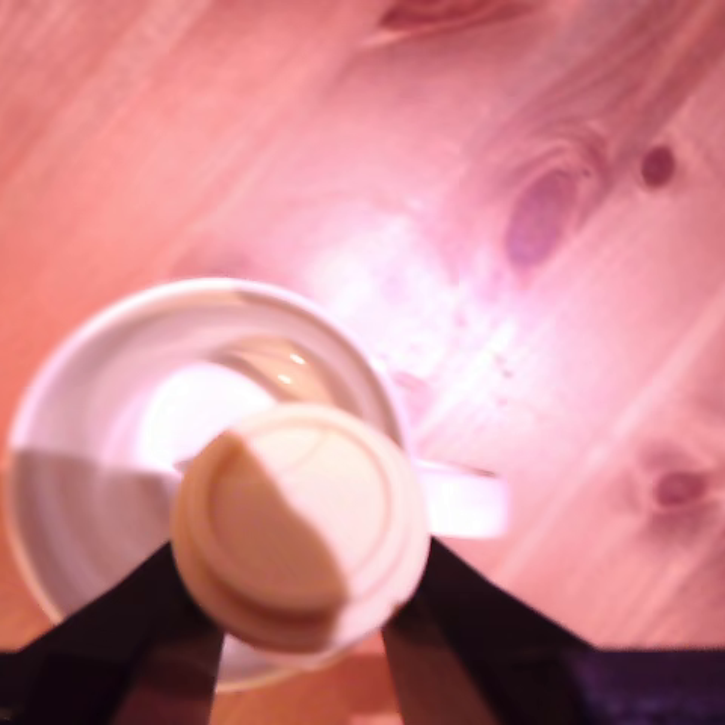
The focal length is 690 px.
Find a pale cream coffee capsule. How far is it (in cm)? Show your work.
Position in the image: (299, 521)
Endpoints: (186, 587), (414, 473)
Span in the image = √((414 − 186)² + (587 − 473)²) = 255 px
True span ≈ 3.2 cm
Depth = focal length × true span / span in the image = 690 × 3.2 / 255 = 8.7 cm
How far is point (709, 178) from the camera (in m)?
0.22
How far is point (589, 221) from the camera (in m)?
0.22
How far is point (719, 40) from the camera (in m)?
0.22
